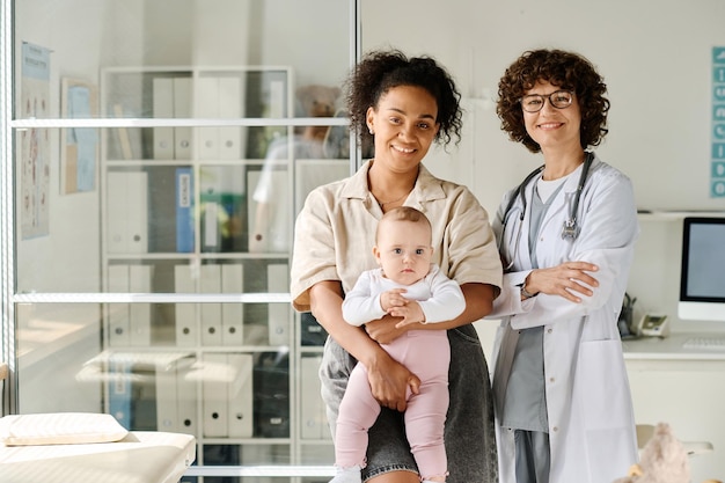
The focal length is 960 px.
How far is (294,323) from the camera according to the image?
3.60 meters

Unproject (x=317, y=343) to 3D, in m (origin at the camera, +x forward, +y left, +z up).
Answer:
(3.60, 0.17, -0.38)

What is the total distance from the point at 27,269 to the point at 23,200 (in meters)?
0.25

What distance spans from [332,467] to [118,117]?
1523 millimetres

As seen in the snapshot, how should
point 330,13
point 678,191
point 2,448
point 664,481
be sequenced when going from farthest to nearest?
point 678,191 > point 330,13 > point 2,448 > point 664,481

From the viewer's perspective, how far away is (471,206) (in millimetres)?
2230

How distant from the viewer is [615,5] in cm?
420

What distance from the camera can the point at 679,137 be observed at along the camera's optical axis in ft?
14.0

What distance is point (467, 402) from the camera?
2186mm

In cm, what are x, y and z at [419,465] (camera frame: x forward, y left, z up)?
(202, -12, -47)

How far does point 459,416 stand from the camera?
218 cm

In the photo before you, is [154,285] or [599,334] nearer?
[599,334]

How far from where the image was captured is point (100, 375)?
362 cm

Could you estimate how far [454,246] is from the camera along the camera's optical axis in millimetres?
2178

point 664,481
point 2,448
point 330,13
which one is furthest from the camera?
point 330,13

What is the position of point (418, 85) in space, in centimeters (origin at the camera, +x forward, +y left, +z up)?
(219, -13, 36)

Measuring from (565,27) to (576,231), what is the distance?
2.17 m

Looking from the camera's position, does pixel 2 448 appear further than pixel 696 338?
No

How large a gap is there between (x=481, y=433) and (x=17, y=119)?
2189 mm

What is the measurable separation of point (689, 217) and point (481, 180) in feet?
2.95

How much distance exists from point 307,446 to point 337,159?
42.9 inches

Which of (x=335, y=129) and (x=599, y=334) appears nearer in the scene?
(x=599, y=334)

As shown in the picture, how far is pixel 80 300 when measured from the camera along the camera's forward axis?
139 inches
